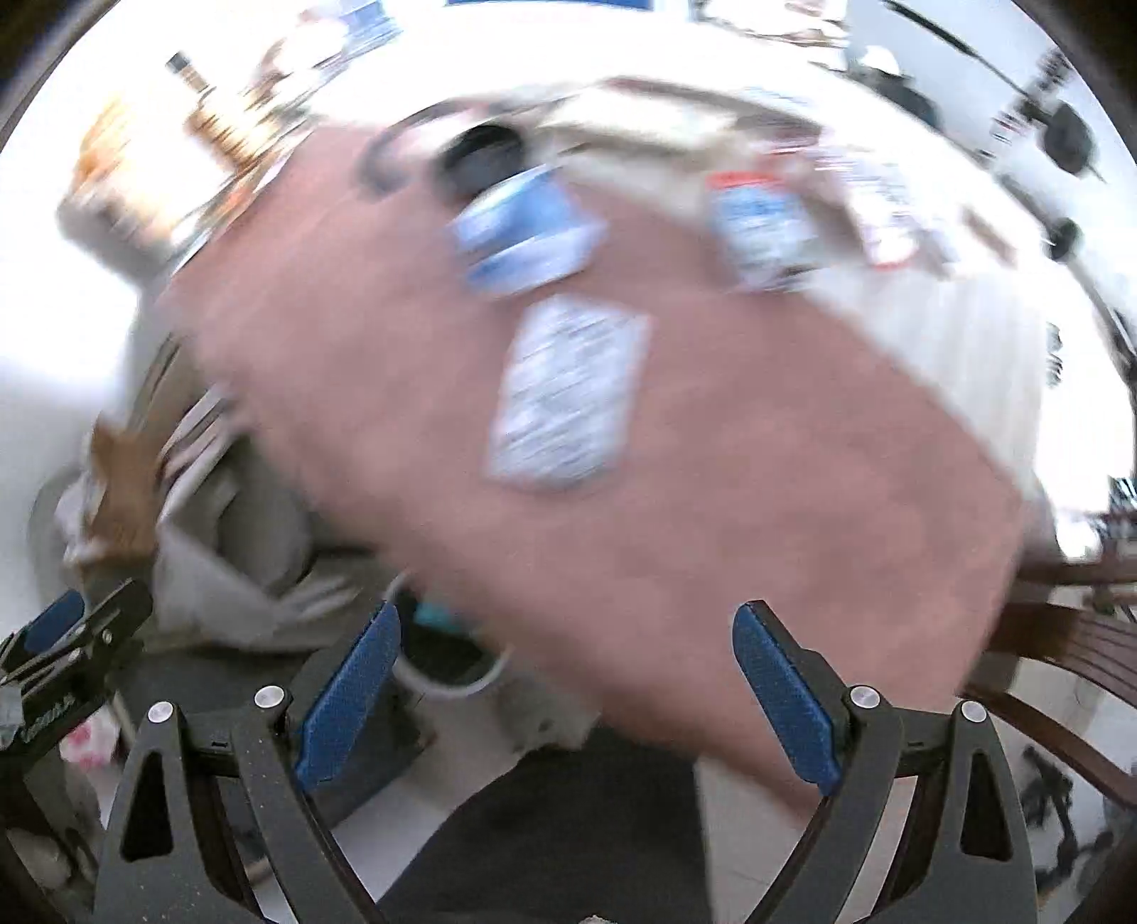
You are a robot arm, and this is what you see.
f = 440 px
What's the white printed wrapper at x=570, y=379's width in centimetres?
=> 8.1 centimeters
